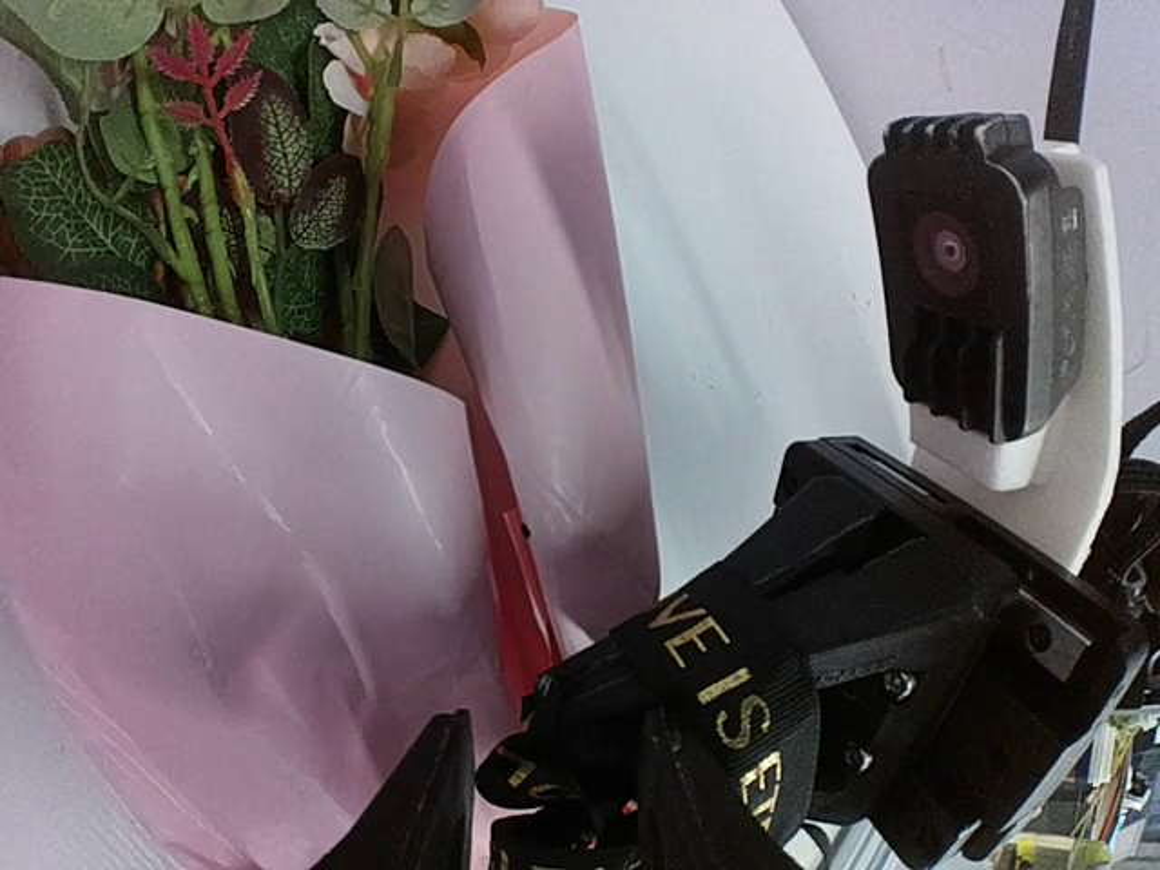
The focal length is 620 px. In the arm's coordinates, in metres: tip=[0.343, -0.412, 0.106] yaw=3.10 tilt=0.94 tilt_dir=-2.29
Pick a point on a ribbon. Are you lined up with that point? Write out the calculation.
Ribbon: at (725, 698)
Where the gripper would land if lowered vertically: (566, 735)
Error right in the image: about 0.014 m
Error up in the image: about 0.008 m
Image right, in the arm's axes = (cos(yaw), sin(yaw)) = (cos(3.10), sin(3.10)) = (-0.999, 0.042)
Image up, in the arm's axes = (-sin(yaw), cos(yaw)) = (-0.042, -0.999)
Move = error right * image right + error up * image up = 0.014 * (-0.999, 0.042) + 0.008 * (-0.042, -0.999) = (-0.014, -0.007) m
Target = tip + move = (0.343, -0.412) + (-0.014, -0.007) = (0.329, -0.419) m
Length of the move = sqrt((-0.014)^2 + (-0.007)^2) = 0.016 m
Lined up (within 0.02 m)? 0.016 < 0.02, so yes
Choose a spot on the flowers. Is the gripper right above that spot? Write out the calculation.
Flowers: at (218, 164)
Where the gripper would land if lowered vertically: (566, 735)
Error right in the image: about -0.062 m
Error up in the image: about 0.118 m
Image right, in the arm's axes = (cos(yaw), sin(yaw)) = (cos(3.10), sin(3.10)) = (-0.999, 0.042)
Image up, in the arm's axes = (-sin(yaw), cos(yaw)) = (-0.042, -0.999)
Move = error right * image right + error up * image up = -0.062 * (-0.999, 0.042) + 0.118 * (-0.042, -0.999) = (0.057, -0.120) m
Target = tip + move = (0.343, -0.412) + (0.057, -0.120) = (0.400, -0.532) m
Length of the move = sqrt(0.057^2 + (-0.120)^2) = 0.133 m
Lined up (within 0.02 m)? 0.133 >= 0.02, so no
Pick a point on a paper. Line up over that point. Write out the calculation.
Paper: at (236, 599)
Where the gripper would land if lowered vertically: (566, 735)
Error right in the image: about -0.047 m
Error up in the image: about 0.021 m
Image right, in the arm's axes = (cos(yaw), sin(yaw)) = (cos(3.10), sin(3.10)) = (-0.999, 0.042)
Image up, in the arm's axes = (-sin(yaw), cos(yaw)) = (-0.042, -0.999)
Move = error right * image right + error up * image up = -0.047 * (-0.999, 0.042) + 0.021 * (-0.042, -0.999) = (0.046, -0.023) m
Target = tip + move = (0.343, -0.412) + (0.046, -0.023) = (0.389, -0.435) m
Length of the move = sqrt(0.046^2 + (-0.023)^2) = 0.051 m
Lined up to begin with (within 0.02 m)? 0.051 >= 0.02, so no
